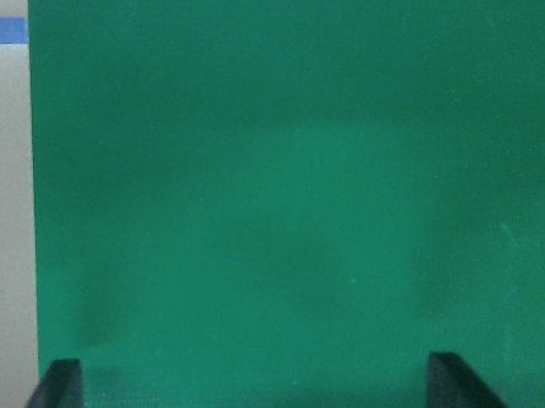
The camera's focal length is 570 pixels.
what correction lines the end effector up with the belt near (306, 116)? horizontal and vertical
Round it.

right: 1 centimeter, up: 7 centimeters

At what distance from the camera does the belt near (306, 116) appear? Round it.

15 centimeters

